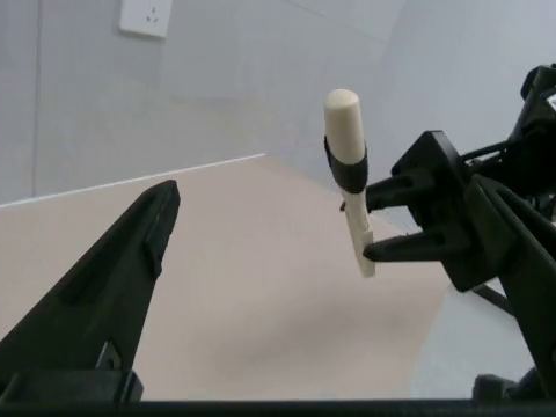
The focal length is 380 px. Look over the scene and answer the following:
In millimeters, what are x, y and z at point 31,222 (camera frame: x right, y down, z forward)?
(-363, 22, 578)

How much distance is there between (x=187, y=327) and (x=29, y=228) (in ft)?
0.922

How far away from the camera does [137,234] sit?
104 millimetres

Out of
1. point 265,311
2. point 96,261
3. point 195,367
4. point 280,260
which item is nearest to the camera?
point 96,261

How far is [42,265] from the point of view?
20.15 inches

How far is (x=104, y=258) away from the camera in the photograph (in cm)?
9.4

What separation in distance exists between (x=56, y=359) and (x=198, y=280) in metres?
0.526

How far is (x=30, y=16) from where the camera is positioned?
0.448 metres

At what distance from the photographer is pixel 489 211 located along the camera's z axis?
0.112 m

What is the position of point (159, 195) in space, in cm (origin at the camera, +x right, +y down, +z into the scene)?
(-3.7, -0.4, 12.0)

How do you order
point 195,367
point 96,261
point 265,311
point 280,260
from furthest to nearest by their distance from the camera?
point 280,260
point 265,311
point 195,367
point 96,261

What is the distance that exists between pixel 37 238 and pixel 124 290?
0.556 m

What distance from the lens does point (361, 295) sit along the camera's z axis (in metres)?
0.692

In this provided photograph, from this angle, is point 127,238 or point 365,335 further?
point 365,335

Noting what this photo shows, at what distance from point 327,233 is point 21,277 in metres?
0.574

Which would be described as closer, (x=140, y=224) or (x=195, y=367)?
(x=140, y=224)

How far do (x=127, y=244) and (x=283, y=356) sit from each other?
449 millimetres

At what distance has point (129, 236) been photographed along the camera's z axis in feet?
0.336

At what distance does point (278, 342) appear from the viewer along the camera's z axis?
0.523 m

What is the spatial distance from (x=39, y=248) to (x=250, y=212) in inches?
15.66

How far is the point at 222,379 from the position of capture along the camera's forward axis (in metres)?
0.445

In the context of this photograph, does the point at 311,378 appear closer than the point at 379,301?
Yes

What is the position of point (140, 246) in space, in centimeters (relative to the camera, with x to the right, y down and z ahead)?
(-3.6, 1.0, 10.1)
